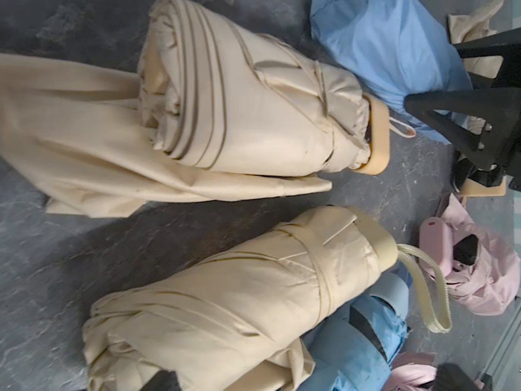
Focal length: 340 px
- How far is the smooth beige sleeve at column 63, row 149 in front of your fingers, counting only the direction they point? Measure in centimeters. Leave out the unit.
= 6.2
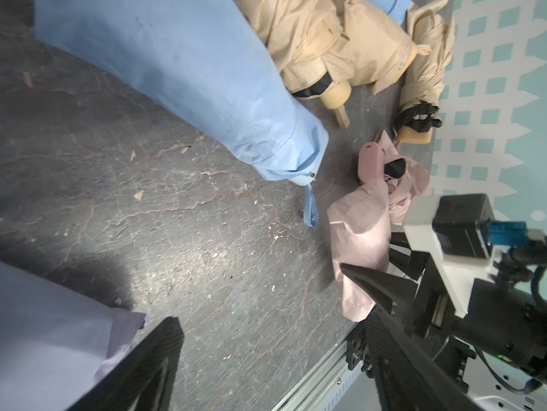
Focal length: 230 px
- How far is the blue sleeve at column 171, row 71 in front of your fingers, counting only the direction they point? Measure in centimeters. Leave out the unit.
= 6.7
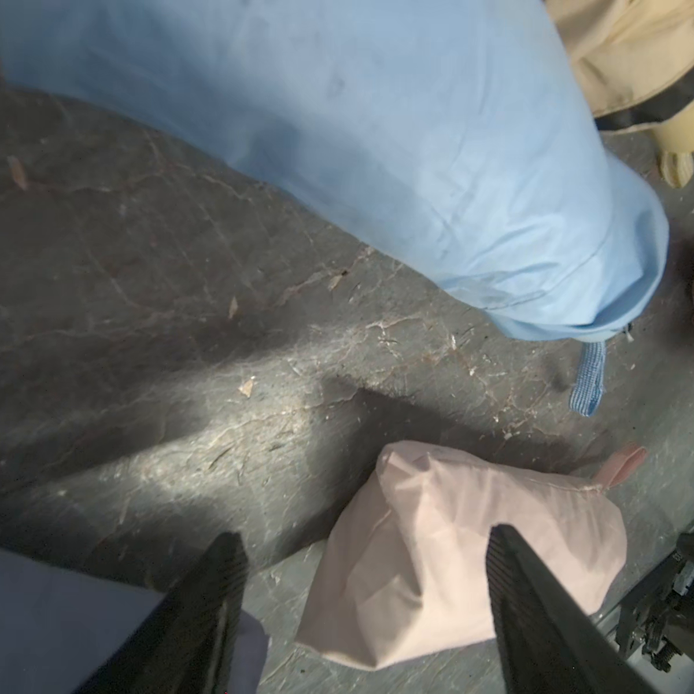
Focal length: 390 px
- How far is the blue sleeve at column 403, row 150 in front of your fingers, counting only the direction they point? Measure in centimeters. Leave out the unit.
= 2.2
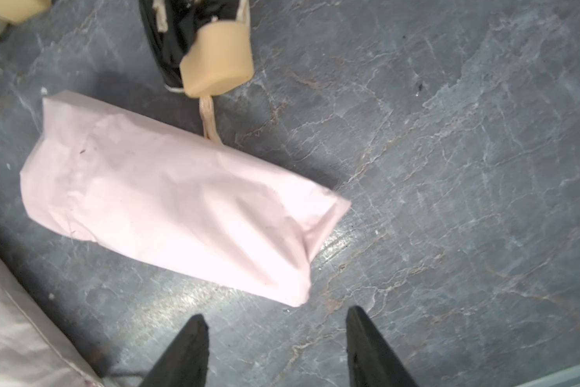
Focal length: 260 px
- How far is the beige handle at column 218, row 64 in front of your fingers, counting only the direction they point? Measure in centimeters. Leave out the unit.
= 7.6
